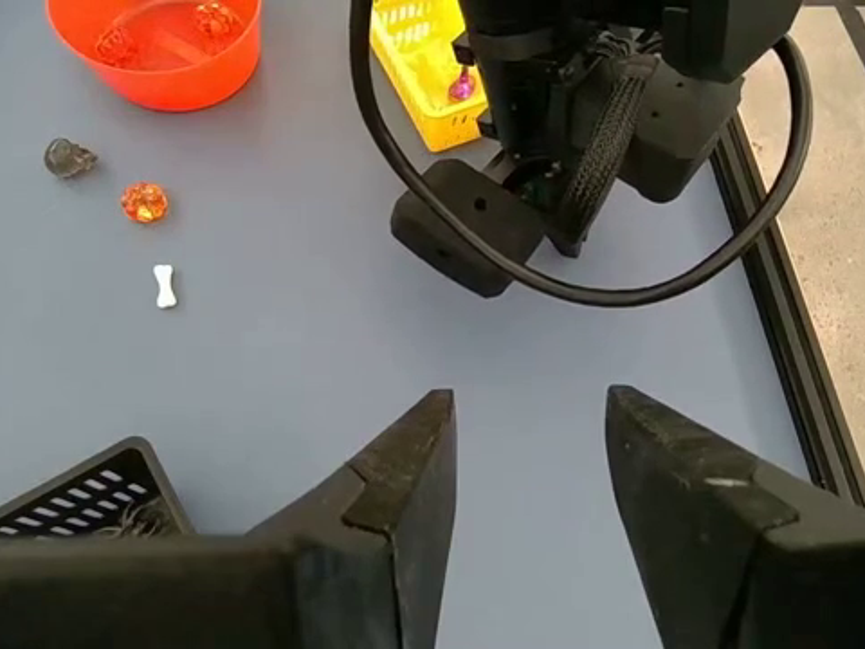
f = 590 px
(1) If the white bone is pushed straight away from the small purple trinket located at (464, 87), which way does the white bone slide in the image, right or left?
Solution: Left.
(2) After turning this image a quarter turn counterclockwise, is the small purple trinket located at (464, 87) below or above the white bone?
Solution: Above.
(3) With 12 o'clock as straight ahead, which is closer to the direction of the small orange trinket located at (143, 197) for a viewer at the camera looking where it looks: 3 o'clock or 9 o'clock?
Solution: 9 o'clock.
